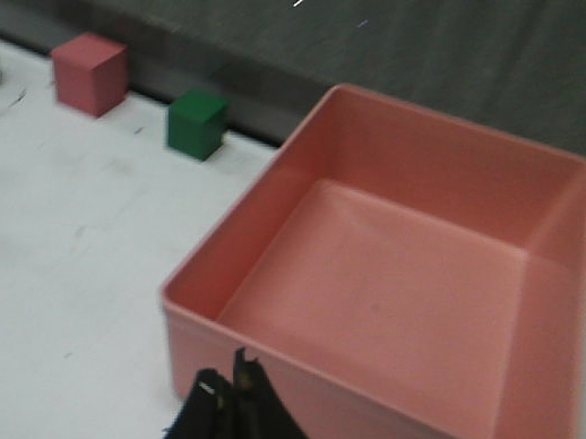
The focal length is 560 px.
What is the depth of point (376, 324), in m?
0.455
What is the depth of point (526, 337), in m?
0.419
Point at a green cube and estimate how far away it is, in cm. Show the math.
Pixel: (197, 113)
Edge pixels: (185, 153), (205, 93)
Size in pixels = sqrt((205 - 185)^2 + (153 - 93)^2) = 63 px
Physical size: about 6.7 cm
Distance = focal length * physical size / size in pixels = 560 * 6.7 / 63 = 59.6 cm
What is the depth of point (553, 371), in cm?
34.1
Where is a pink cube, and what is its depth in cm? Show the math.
Pixel: (89, 62)
Edge pixels: (88, 33), (91, 114)
Size in pixels = sqrt((91 - 88)^2 + (114 - 33)^2) = 81 px
Physical size: about 9.5 cm
Distance = focal length * physical size / size in pixels = 560 * 9.5 / 81 = 65.7 cm
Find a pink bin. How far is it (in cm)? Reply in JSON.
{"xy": [396, 268], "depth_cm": 50.4}
